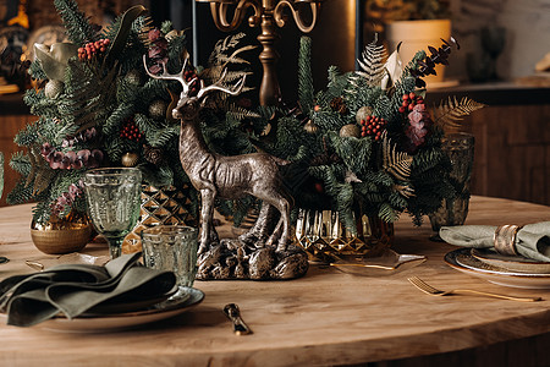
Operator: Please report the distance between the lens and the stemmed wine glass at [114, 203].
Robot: about 172 cm
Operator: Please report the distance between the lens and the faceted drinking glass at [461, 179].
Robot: about 202 cm
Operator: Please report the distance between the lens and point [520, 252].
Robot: about 172 cm
